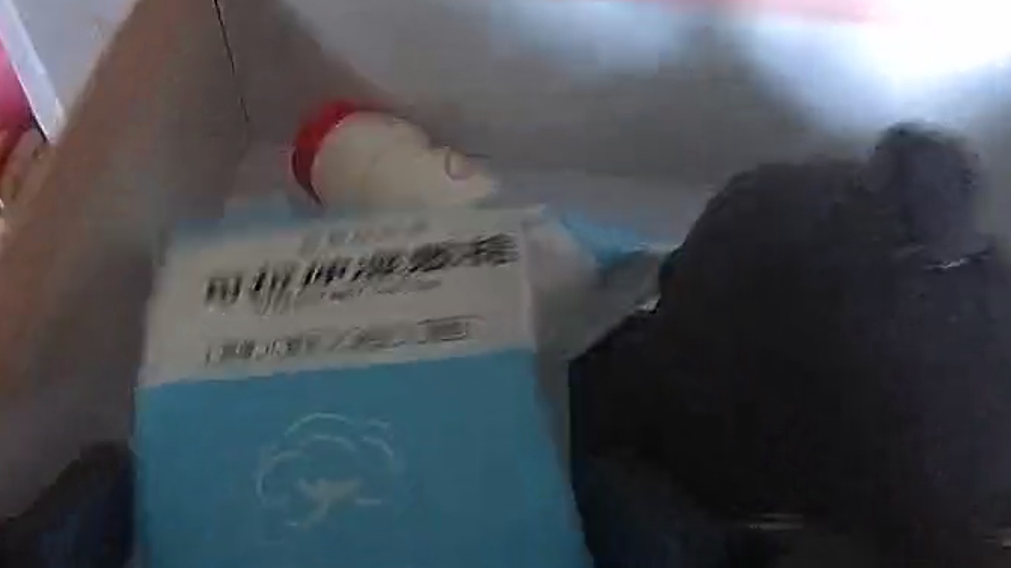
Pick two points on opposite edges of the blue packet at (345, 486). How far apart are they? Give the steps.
Actual size ≈ 4.8 cm
Edge pixels: (135, 483), (572, 490)
Size in pixels = √((572 - 135)² + (490 - 483)²) = 437 px
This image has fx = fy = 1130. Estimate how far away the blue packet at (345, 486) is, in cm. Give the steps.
Distance from the camera = focal length × actual size / size in pixels = 1130 × 4.8 / 437 = 12.4 cm
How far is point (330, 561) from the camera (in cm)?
11.5
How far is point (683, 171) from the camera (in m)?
0.22
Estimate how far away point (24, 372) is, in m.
0.17
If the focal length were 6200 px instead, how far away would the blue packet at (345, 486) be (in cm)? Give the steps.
Distance from the camera = focal length × actual size / size in pixels = 6200 × 4.8 / 437 = 68.1 cm
